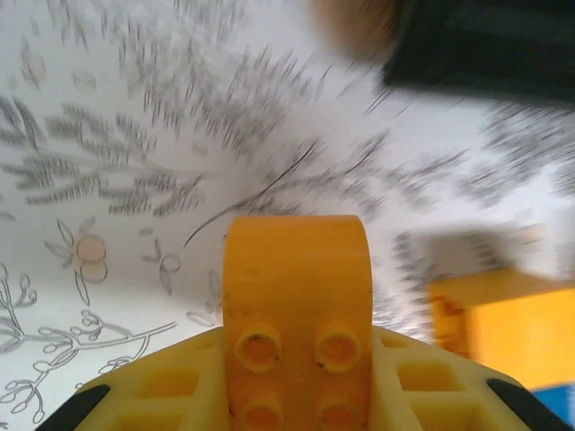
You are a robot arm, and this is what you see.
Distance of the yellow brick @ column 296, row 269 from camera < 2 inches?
no
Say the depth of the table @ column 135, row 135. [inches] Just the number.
5.0
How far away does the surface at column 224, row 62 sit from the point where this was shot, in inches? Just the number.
5.1
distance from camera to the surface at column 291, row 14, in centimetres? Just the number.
13.0
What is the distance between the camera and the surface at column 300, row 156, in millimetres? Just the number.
134
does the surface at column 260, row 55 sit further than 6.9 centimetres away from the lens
yes
